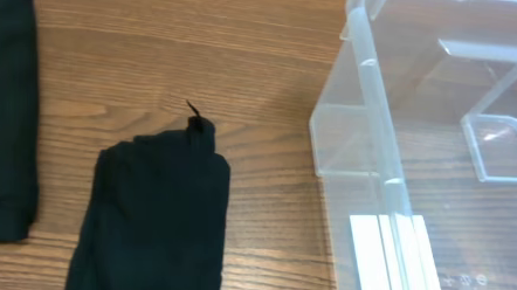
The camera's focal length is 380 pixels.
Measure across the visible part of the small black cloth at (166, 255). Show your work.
Actual size: about 11.0 cm
Edges: (77, 246), (222, 262)
Apparent size = sqrt((222 - 77)^2 + (262 - 246)^2) = 146 px
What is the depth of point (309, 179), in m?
0.351
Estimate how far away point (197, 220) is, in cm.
28.1
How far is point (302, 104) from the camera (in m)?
0.382
